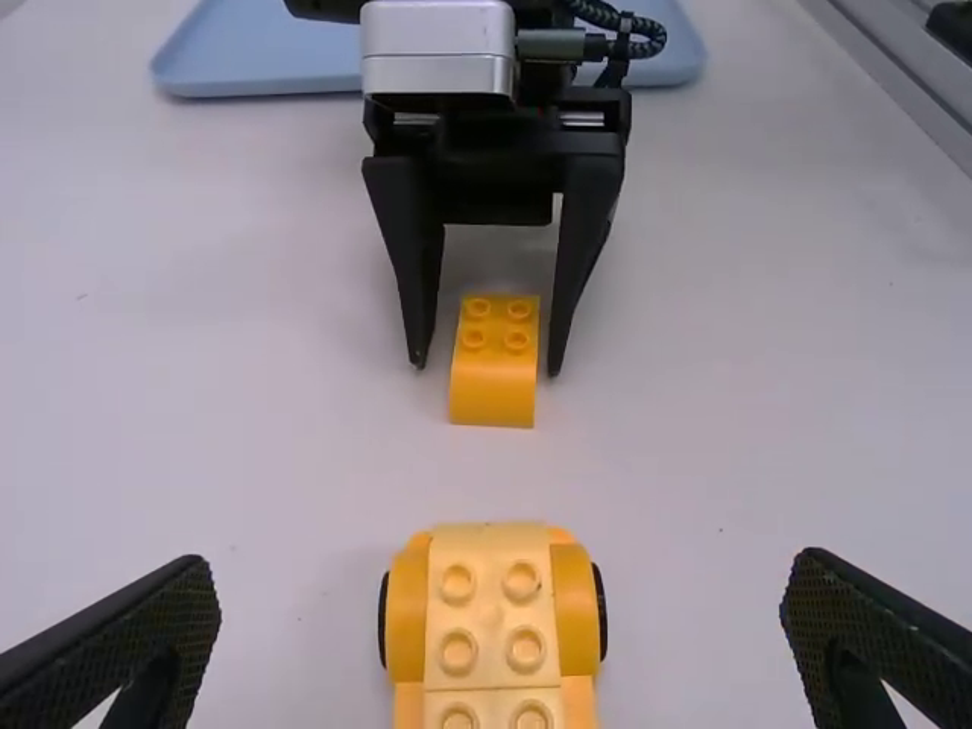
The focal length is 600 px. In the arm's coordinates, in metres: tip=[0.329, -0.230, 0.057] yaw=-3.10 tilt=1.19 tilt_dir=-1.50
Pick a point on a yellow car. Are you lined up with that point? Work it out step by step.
Yellow car: pixel (491, 608)
Where the gripper would land if lowered straight down: (519, 675)
Offset right in the image ≈ -0.006 m
Offset up in the image ≈ 0.015 m
Image right, in the arm's axes = (cos(yaw), sin(yaw)) = (cos(-3.10), sin(-3.10)) = (-0.999, -0.042)
Image up, in the arm's axes = (-sin(yaw), cos(yaw)) = (0.042, -0.999)
Move = offset right × image right + offset up × image up = -0.006 × (-0.999, -0.042) + 0.015 × (0.042, -0.999) = (0.007, -0.015) m
Target = tip + move = (0.329, -0.230) + (0.007, -0.015) = (0.336, -0.245) m
Length of the move = √(0.007² + (-0.015)²) = 0.017 m
Lined up (within 0.02 m)? 0.017 < 0.02, so yes
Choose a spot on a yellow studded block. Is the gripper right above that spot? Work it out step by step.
Yellow studded block: pixel (497, 337)
Where the gripper would land if lowered straight down: (519, 675)
Offset right in the image ≈ -0.006 m
Offset up in the image ≈ 0.120 m
Image right, in the arm's axes = (cos(yaw), sin(yaw)) = (cos(-3.10), sin(-3.10)) = (-0.999, -0.042)
Image up, in the arm's axes = (-sin(yaw), cos(yaw)) = (0.042, -0.999)
Move = offset right × image right + offset up × image up = -0.006 × (-0.999, -0.042) + 0.120 × (0.042, -0.999) = (0.011, -0.120) m
Target = tip + move = (0.329, -0.230) + (0.011, -0.120) = (0.340, -0.350) m
Length of the move = √(0.011² + (-0.120)²) = 0.121 m
Lined up (within 0.02 m)? 0.121 ≥ 0.02, so no
